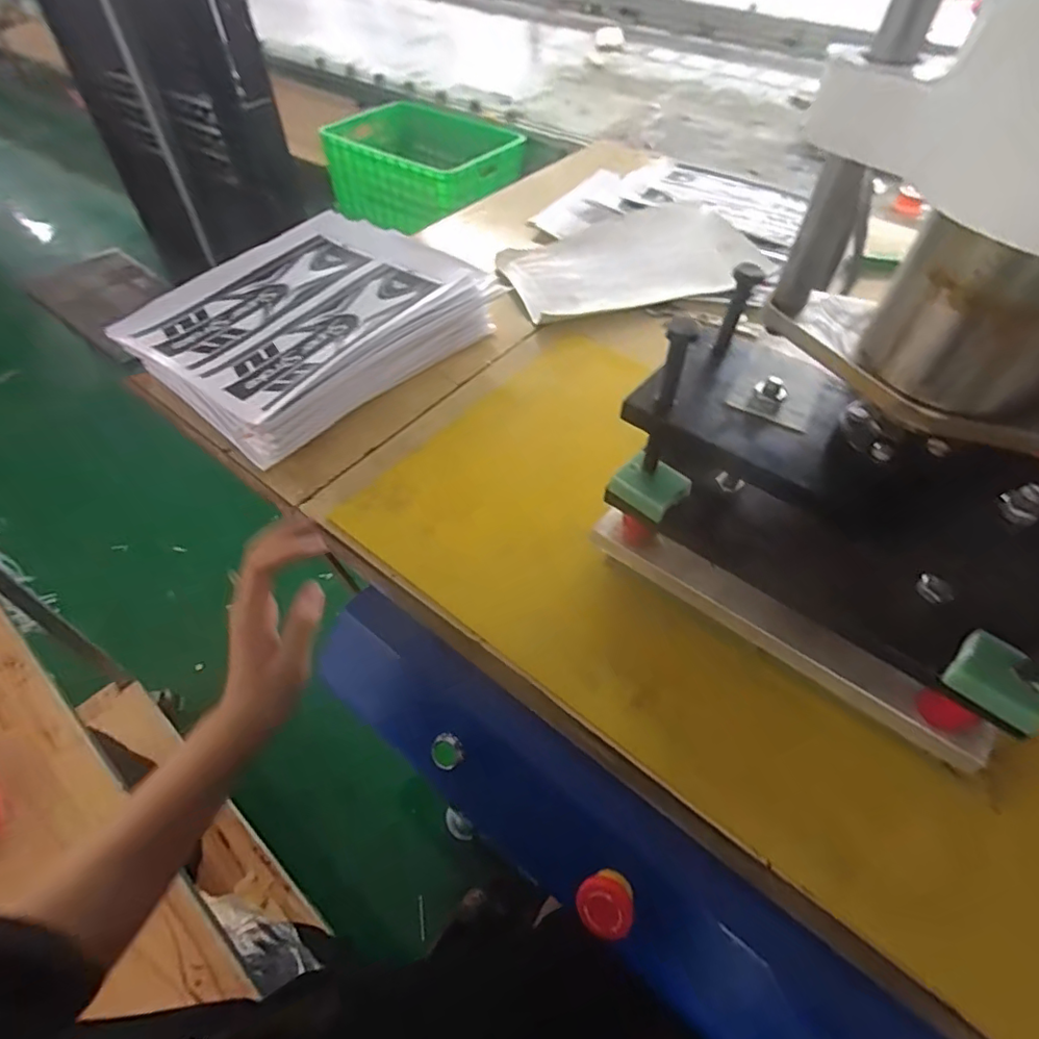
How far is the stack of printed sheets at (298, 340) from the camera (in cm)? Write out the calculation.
Endpoints: (106, 334), (490, 278)
True size ≈ 45.5 cm
Apparent size = √((490 − 106)² + (334 − 278)²) = 388 px
Focal length ≈ 580 px
Distance from the camera = focal length × true size ÷ apparent size = 580 × 45.5 ÷ 388 = 68.0 cm
